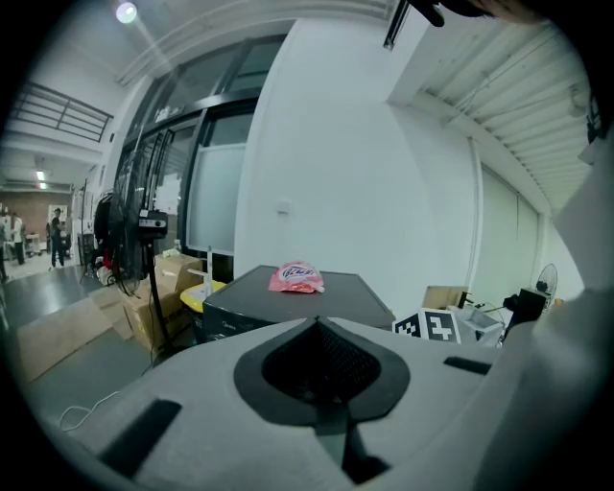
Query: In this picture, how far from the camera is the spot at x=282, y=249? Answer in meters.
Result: 1.081 meters.
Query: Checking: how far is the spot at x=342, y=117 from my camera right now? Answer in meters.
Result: 0.940 meters.
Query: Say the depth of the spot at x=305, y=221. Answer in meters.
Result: 1.050 meters.
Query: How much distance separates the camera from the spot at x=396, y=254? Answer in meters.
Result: 1.045 meters.
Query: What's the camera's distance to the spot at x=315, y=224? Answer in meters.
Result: 1.050 meters.
